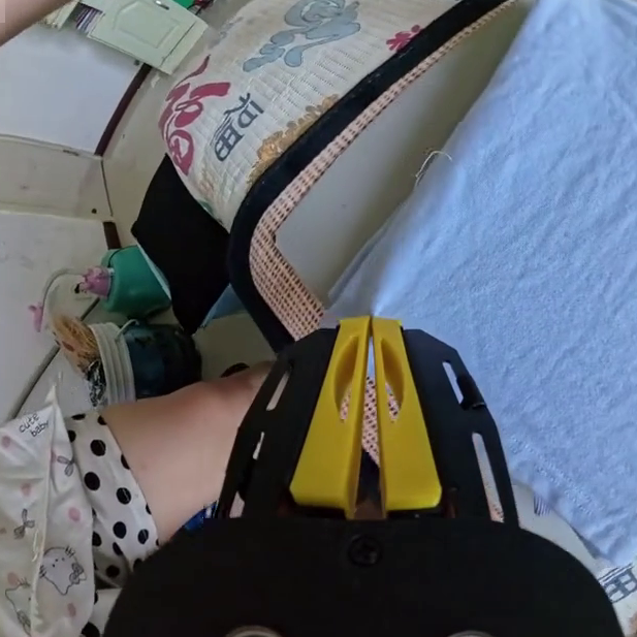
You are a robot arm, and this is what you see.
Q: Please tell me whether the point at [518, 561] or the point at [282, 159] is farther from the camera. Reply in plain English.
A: The farther one is the point at [282, 159].
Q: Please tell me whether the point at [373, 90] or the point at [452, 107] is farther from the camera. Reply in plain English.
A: The farther one is the point at [373, 90].
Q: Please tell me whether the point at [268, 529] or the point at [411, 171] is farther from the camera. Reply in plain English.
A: The farther one is the point at [411, 171].
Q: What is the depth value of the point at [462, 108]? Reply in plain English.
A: Estimated at 20.2 cm.
